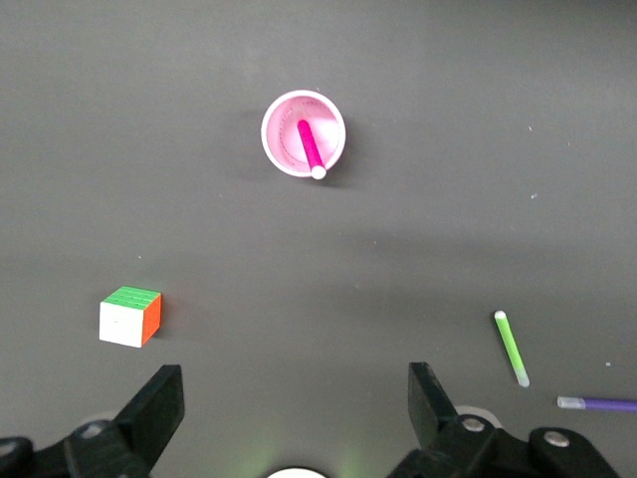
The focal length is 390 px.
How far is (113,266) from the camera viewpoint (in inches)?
22.57

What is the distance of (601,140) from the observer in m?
0.487

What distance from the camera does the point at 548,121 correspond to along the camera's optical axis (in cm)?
48.4

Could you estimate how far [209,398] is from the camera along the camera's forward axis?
0.632 m

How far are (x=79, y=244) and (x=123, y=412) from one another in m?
0.543

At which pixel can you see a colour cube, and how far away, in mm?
(130,315), 538 mm

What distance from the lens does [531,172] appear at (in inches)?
19.78

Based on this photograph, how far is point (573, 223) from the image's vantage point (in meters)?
0.518

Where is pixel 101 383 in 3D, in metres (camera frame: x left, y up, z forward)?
(0.366, -0.234, 0.635)

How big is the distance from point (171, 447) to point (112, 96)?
57.3 centimetres

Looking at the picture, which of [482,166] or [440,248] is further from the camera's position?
[440,248]

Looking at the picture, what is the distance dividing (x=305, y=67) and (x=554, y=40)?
0.989 ft

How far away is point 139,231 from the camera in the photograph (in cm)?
55.5

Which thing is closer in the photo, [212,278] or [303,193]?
[303,193]

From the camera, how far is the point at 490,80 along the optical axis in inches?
18.64

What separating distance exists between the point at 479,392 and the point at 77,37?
2.474 ft

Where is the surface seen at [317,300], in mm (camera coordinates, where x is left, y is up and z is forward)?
(7, -84, 570)

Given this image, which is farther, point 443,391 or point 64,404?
point 64,404
